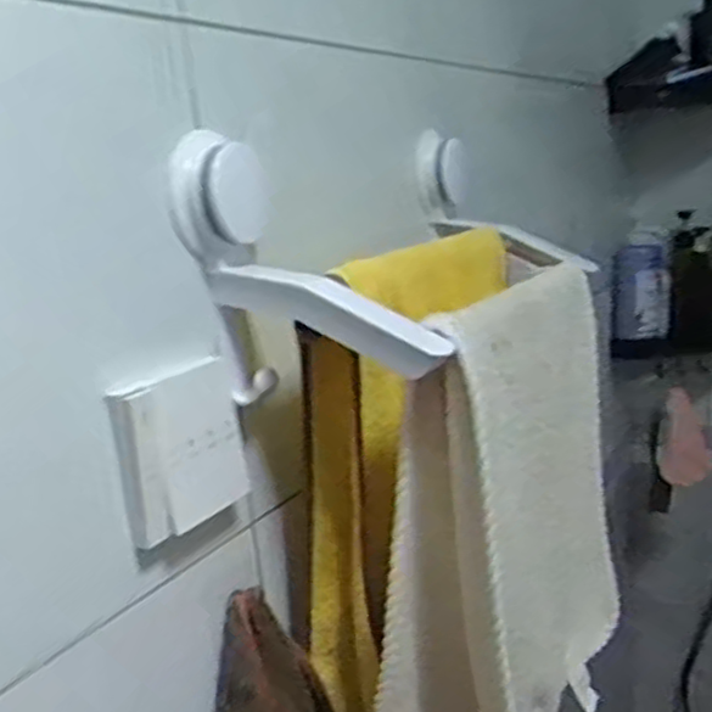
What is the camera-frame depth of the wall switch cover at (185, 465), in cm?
48.3
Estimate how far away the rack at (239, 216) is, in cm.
59.6
